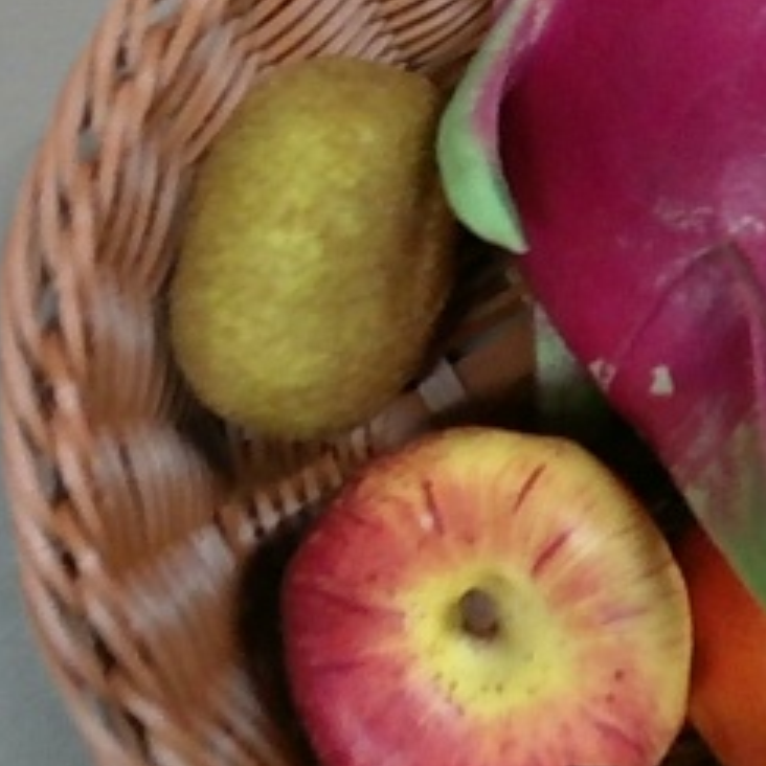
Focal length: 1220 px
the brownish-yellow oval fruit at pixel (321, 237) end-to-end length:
6.6cm
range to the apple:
19.6cm
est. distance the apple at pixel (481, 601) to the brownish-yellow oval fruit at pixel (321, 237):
6.4cm
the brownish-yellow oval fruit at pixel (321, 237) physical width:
4.7cm
